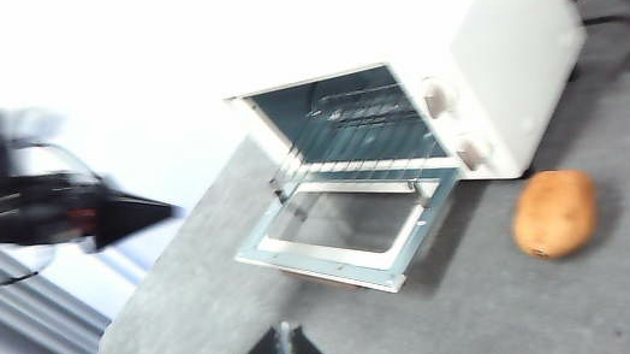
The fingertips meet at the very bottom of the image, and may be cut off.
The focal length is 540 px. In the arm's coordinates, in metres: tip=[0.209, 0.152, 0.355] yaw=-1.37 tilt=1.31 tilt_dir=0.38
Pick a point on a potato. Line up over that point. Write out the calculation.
Potato: pixel (554, 213)
Going straight down, the gripper lands: below the picture
Error right in the picture ~ 0.092 m
Error up in the picture ~ 0.281 m
Picture right, in the arm's axes = (cos(yaw), sin(yaw)) = (cos(-1.37), sin(-1.37)) = (0.199, -0.980)
Picture up, in the arm's axes = (-sin(yaw), cos(yaw)) = (0.980, 0.199)
Move = error right * picture right + error up * picture up = 0.092 * (0.199, -0.980) + 0.281 * (0.980, 0.199) = (0.294, -0.034) m
New position = tip + move = (0.209, 0.152) + (0.294, -0.034) = (0.503, 0.118) m
Distance to move = sqrt(0.294**2 + (-0.034)**2) = 0.296 m
Lined up to begin with (within 0.02 m)? 0.296 >= 0.02, so no
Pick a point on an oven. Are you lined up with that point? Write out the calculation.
Oven: pixel (495, 55)
Going straight down, the gripper lands: below the picture
Error right in the picture ~ 0.110 m
Error up in the picture ~ 0.396 m
Picture right, in the arm's axes = (cos(yaw), sin(yaw)) = (cos(-1.37), sin(-1.37)) = (0.199, -0.980)
Picture up, in the arm's axes = (-sin(yaw), cos(yaw)) = (0.980, 0.199)
Move = error right * picture right + error up * picture up = 0.110 * (0.199, -0.980) + 0.396 * (0.980, 0.199) = (0.410, -0.029) m
New position = tip + move = (0.209, 0.152) + (0.410, -0.029) = (0.619, 0.123) m
Distance to move = sqrt(0.410**2 + (-0.029)**2) = 0.411 m
Lined up (within 0.02 m)? 0.411 >= 0.02, so no
